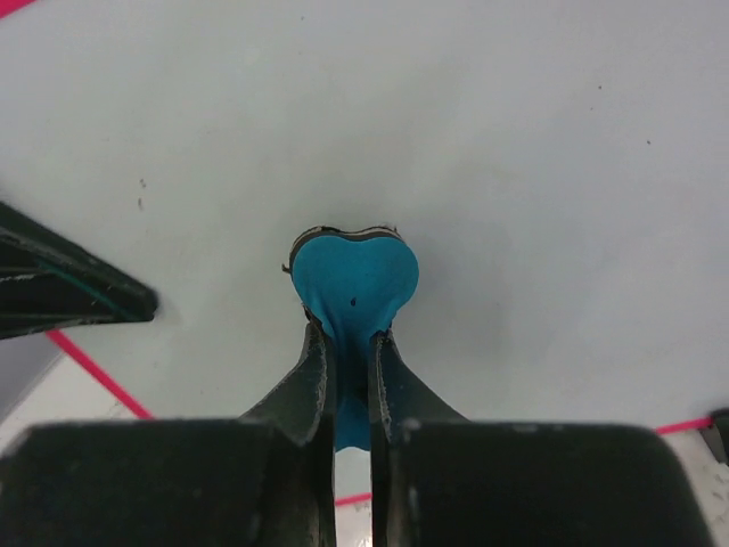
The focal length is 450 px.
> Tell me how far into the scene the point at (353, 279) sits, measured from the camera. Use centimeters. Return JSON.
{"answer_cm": 12.5}
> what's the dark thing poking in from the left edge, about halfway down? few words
black tapered object, not sure what
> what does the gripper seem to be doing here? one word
grasping
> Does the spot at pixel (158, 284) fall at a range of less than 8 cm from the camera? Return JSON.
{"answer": false}
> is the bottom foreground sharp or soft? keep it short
soft, a bit blurry
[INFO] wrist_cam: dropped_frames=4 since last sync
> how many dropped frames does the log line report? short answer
4 frames
